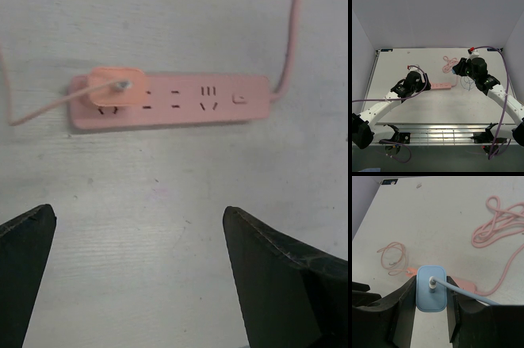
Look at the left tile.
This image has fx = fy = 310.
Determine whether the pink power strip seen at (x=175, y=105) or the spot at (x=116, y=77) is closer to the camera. the spot at (x=116, y=77)
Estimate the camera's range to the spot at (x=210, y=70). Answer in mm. 334 mm
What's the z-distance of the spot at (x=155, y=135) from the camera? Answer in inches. 12.3 in
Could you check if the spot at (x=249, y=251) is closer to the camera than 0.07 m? no
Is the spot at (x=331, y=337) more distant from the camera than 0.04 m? yes
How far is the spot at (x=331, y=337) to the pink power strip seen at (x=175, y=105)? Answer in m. 0.244 m
